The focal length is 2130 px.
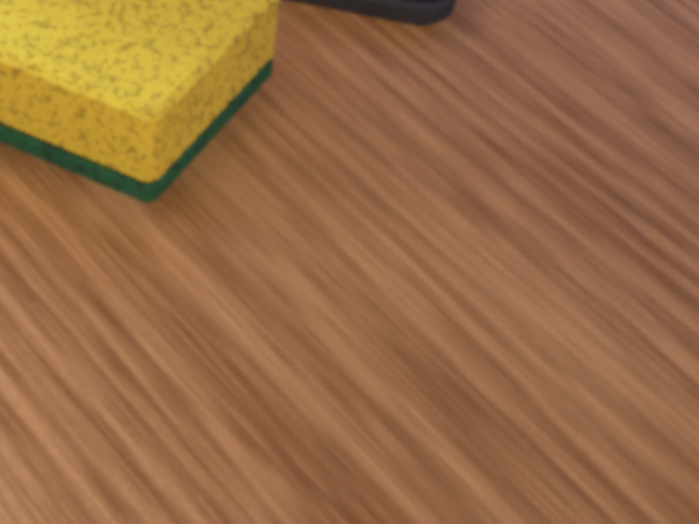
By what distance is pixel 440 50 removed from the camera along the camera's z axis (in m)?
0.621

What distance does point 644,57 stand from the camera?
2.061 ft

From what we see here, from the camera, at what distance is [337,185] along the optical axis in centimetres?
57.2

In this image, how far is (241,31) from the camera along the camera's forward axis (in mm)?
570

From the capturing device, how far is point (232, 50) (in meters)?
0.568

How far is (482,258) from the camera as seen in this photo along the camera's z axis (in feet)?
1.825
